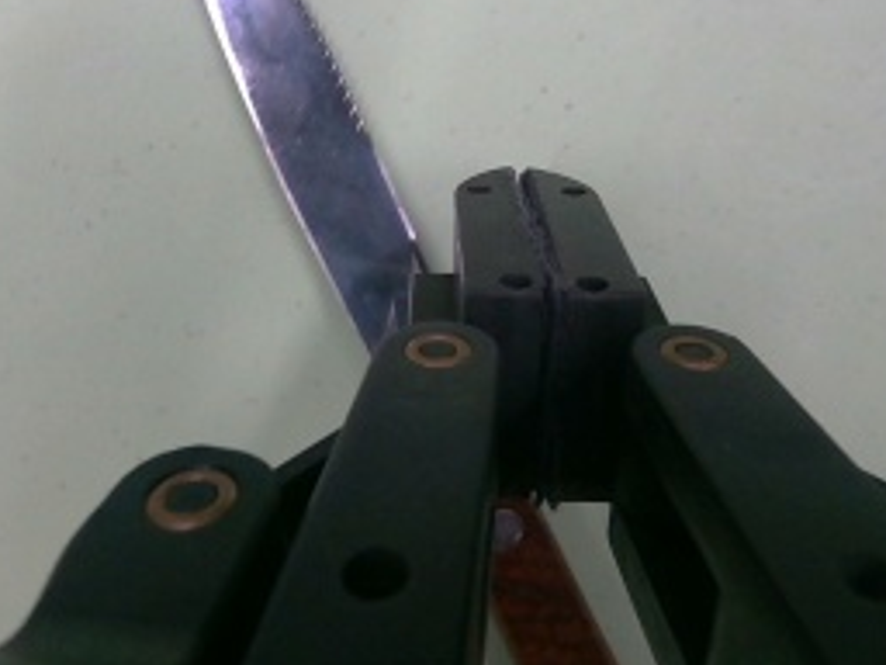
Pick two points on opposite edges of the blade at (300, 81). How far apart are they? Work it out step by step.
Actual size ≈ 1.5 cm
Opposite edges: (248, 106), (333, 66)
Apparent size = sqrt((333 - 248)^2 + (106 - 66)^2) = 94 px
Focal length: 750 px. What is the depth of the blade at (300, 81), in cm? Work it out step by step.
Depth = focal length * actual size / apparent size = 750 * 1.5 / 94 = 12.0 cm
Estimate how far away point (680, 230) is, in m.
0.127
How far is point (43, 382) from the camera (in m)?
0.112
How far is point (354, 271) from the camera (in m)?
0.119
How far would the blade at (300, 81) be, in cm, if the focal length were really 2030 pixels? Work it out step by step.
Depth = focal length * actual size / apparent size = 2030 * 1.5 / 94 = 32.4 cm
